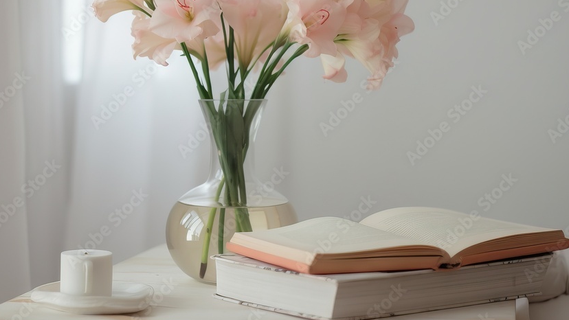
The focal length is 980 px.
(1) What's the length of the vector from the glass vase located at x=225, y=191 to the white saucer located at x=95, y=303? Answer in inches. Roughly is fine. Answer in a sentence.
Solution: A straight line from the glass vase located at x=225, y=191 to the white saucer located at x=95, y=303 would be 8 inches long.
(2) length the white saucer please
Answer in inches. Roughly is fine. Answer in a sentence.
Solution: The real-world length of the white saucer comes to approximately 4 inches.
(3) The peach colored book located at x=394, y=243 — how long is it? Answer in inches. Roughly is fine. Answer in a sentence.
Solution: The estimate for the length of the peach colored book located at x=394, y=243 is 13 inches.
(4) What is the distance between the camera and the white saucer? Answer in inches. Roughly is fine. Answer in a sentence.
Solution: The white saucer is at a depth of 36 inches.
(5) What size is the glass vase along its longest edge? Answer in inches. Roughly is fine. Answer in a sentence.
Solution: The object referred to as the glass vase is roughly 8 inches long.
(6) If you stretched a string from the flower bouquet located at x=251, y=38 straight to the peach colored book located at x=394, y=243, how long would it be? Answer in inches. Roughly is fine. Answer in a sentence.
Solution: The distance of the flower bouquet located at x=251, y=38 from the peach colored book located at x=394, y=243 is about 11 inches.
